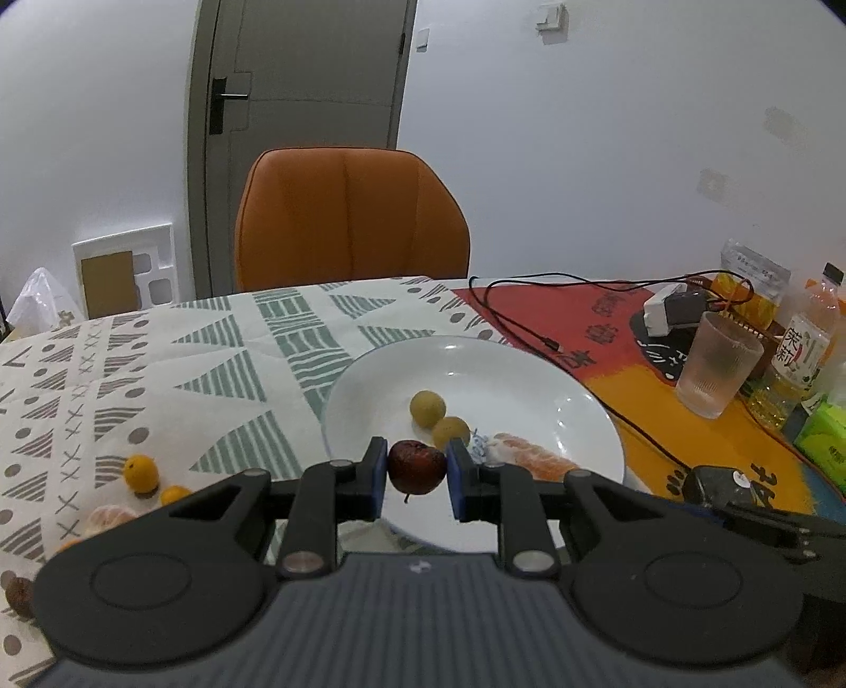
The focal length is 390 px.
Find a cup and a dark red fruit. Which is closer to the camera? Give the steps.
Cup: at (724, 354), depth ~ 31.7 cm
Dark red fruit: at (415, 464), depth ~ 12.7 cm
Comparison: 12.7 < 31.7
Closer to the camera: dark red fruit
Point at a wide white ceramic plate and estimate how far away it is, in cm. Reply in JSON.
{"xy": [500, 388], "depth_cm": 32.2}
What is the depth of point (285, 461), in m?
0.245
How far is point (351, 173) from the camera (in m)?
0.707
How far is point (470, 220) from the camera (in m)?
1.260
